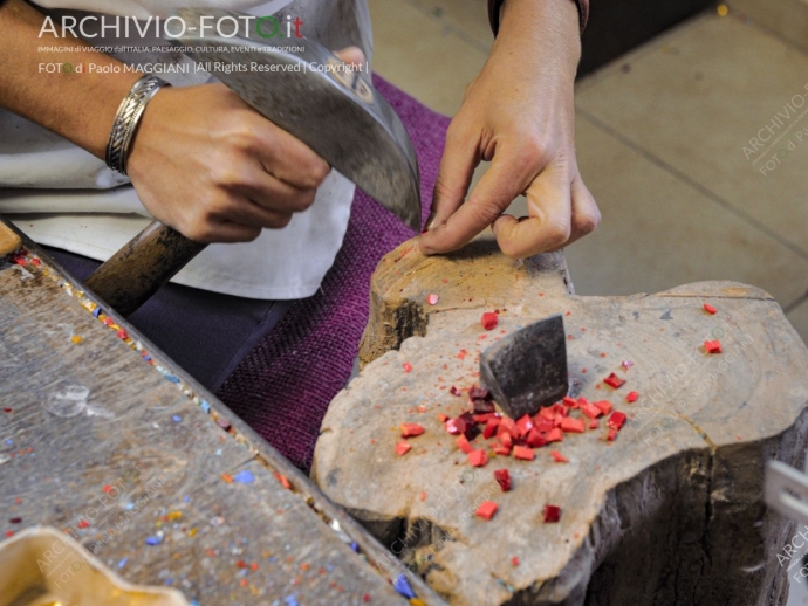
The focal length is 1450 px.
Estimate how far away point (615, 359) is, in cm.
100.5
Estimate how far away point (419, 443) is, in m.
0.949
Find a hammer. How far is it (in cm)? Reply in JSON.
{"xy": [296, 111], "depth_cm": 96.0}
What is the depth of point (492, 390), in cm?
96.5
